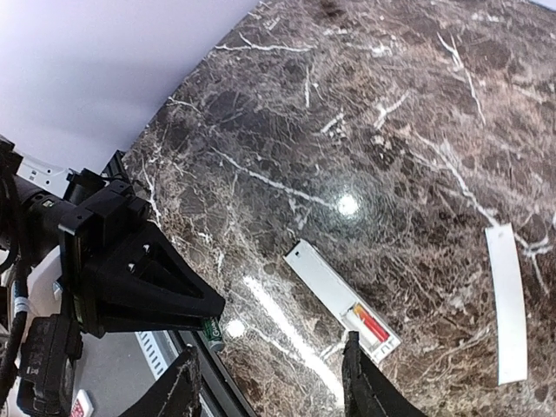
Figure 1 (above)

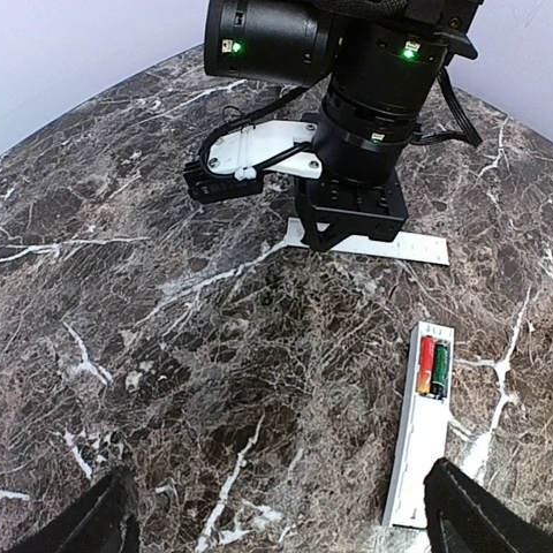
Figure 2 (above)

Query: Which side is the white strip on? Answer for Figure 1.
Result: Right.
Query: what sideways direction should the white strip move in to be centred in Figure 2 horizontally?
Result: Left.
